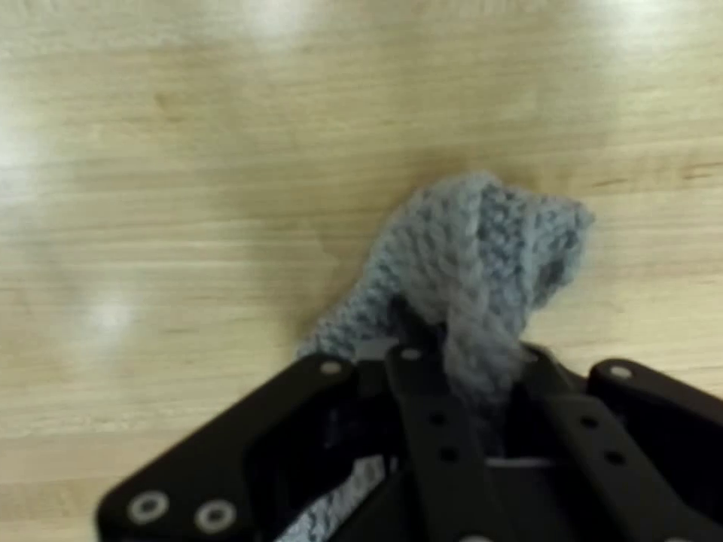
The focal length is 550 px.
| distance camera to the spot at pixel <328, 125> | 14.0 centimetres |
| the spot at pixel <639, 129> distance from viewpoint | 14.4 centimetres |
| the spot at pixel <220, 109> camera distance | 13.6 centimetres |
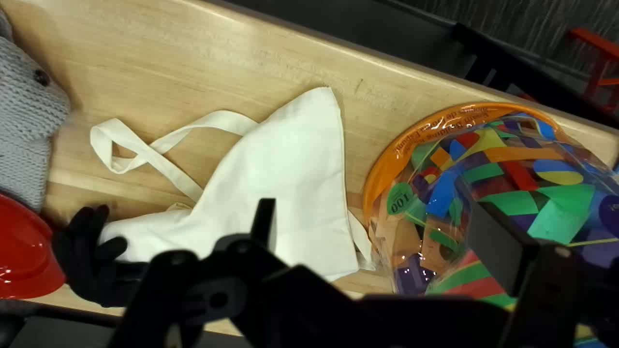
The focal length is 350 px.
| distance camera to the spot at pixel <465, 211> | 33.2 centimetres |
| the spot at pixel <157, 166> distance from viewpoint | 45.6 centimetres |
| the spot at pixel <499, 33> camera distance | 134.5 centimetres |
